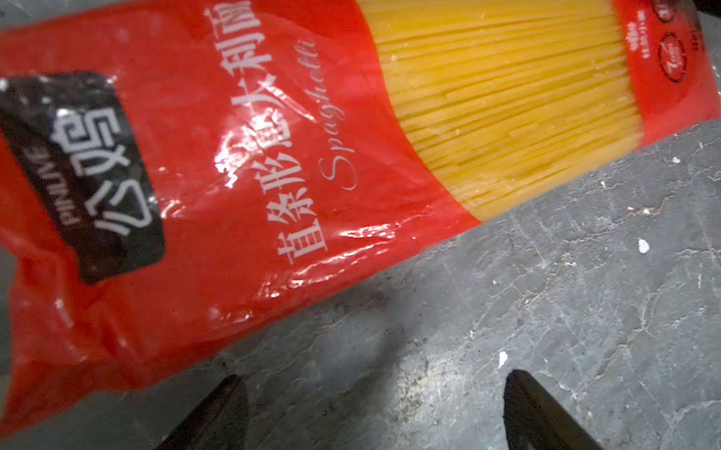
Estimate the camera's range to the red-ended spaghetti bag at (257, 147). Looks like 8 cm.
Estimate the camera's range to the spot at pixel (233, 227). Looks like 8 cm.
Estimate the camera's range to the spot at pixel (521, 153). Looks like 11 cm.
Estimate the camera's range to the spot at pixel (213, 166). Looks like 8 cm.
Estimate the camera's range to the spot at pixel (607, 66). Looks like 13 cm.
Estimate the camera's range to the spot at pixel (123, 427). Looks like 10 cm.
